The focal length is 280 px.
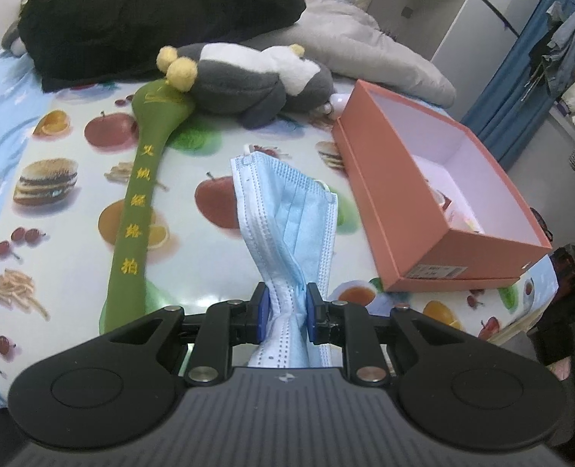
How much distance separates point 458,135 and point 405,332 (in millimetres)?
631

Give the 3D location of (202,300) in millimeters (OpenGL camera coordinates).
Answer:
(-80, -63, -255)

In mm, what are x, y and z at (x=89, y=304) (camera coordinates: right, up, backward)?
(-181, -67, -209)

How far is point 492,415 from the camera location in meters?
0.038

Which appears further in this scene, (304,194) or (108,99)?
(108,99)

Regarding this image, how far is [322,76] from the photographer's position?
1.516ft

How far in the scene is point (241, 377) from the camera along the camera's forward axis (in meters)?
0.059

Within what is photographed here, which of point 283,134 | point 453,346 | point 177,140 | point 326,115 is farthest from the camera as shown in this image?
point 326,115

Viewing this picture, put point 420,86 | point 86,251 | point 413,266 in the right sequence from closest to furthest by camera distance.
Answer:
point 86,251
point 413,266
point 420,86

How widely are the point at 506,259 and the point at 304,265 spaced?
1.087 feet

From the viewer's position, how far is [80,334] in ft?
0.624

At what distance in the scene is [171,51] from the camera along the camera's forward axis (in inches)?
14.86

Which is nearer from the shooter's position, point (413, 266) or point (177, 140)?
point (413, 266)

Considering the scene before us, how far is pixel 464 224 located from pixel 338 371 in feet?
1.529

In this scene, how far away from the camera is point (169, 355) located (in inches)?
2.94

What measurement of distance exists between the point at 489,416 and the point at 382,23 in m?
2.410

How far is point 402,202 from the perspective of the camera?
1.025ft

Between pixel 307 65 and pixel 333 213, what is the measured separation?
377mm

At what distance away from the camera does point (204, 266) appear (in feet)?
0.909

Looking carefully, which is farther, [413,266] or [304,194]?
[413,266]

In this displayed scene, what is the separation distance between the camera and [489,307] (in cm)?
37.5

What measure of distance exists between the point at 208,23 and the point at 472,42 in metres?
2.063

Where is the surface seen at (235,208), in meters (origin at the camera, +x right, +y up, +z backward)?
(-0.062, 0.030, -0.335)
